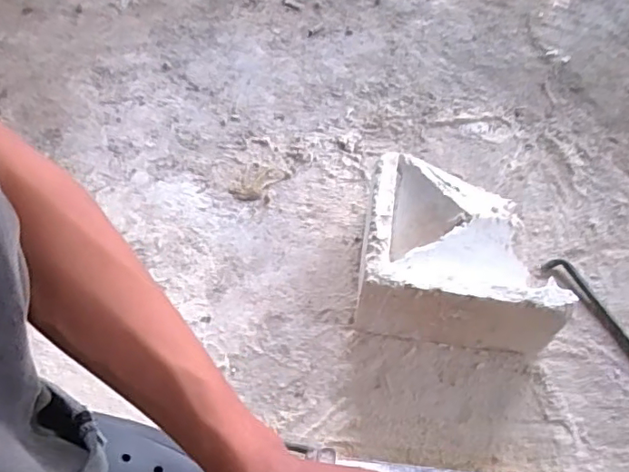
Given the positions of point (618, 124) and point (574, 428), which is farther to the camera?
point (618, 124)

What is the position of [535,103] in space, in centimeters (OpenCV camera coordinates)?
(32.6, -19.5, 80.1)

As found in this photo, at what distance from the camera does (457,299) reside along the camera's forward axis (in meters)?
0.504

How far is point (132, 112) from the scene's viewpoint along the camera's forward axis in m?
0.763

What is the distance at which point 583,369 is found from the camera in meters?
0.566

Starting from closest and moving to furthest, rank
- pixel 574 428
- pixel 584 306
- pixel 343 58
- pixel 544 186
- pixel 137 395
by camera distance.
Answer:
1. pixel 137 395
2. pixel 574 428
3. pixel 584 306
4. pixel 544 186
5. pixel 343 58

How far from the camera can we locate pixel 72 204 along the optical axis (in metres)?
0.331

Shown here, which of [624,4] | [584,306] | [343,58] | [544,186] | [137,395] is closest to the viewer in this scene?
[137,395]

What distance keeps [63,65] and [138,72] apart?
0.339 feet

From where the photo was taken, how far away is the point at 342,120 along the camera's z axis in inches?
30.34

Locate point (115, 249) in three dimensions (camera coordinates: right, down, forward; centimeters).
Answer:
(-11.8, 0.8, 33.8)

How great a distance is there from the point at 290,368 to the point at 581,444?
0.297 meters

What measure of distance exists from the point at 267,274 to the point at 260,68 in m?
0.355

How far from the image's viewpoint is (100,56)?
82.2 centimetres

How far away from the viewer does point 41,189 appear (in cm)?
32.2

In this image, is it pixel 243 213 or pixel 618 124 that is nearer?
pixel 243 213

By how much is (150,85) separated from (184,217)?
248 millimetres

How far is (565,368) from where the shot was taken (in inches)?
22.33

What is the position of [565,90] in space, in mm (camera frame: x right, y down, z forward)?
(376, -219, 810)

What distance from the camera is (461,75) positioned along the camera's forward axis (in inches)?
32.75

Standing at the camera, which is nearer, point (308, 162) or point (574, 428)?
point (574, 428)

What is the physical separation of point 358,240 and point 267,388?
0.200 metres

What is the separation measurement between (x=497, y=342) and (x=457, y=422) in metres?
0.092
